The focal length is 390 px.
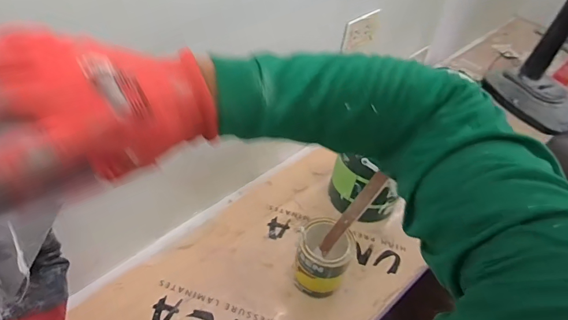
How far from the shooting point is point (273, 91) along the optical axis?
0.30m

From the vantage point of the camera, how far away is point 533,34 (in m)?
1.78

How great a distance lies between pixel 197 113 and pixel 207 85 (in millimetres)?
23

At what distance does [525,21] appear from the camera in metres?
1.78

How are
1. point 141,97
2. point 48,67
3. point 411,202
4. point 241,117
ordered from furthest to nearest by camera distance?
point 411,202 > point 241,117 > point 141,97 > point 48,67

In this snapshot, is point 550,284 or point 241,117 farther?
point 241,117

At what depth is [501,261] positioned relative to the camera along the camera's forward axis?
246 millimetres

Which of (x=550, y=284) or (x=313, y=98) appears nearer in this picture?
(x=550, y=284)

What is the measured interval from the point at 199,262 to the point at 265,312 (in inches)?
6.96

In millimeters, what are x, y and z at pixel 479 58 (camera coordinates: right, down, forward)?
(766, -400, 1595)

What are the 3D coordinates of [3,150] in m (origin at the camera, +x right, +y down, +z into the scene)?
(-0.129, -0.005, 0.172)

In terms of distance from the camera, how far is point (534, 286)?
0.21 meters

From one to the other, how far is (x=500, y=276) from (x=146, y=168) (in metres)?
0.23

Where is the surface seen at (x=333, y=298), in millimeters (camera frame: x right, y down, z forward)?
(99, 277, 789)

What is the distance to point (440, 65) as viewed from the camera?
1.46m

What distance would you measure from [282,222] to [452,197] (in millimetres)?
645

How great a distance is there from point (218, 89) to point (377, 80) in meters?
0.13

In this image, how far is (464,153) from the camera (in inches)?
11.97

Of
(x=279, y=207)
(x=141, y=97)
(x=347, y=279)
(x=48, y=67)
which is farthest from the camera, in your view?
(x=279, y=207)

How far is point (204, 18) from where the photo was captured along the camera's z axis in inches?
32.93

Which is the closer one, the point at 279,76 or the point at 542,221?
the point at 542,221

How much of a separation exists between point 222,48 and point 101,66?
69.0 centimetres

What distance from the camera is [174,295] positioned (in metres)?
0.77
